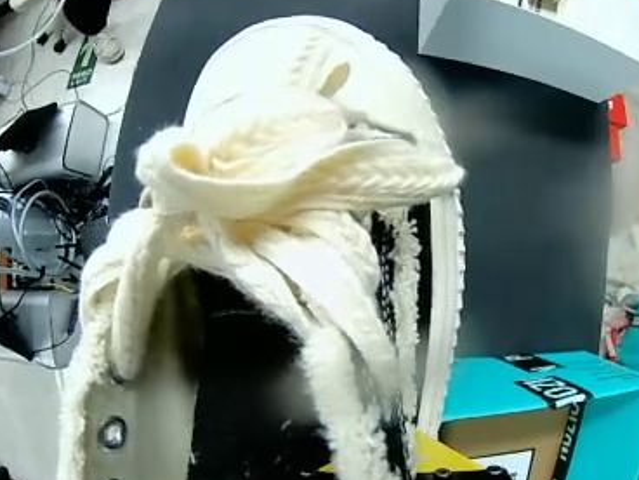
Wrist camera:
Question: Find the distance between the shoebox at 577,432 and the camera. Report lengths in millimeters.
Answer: 359 mm

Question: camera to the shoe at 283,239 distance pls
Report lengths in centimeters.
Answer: 7.4 cm

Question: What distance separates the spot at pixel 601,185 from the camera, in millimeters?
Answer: 407 mm

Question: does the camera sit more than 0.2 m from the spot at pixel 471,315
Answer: yes

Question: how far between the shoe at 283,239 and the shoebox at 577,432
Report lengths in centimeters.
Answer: 52.5 cm

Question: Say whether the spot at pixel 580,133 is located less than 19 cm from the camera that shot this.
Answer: no

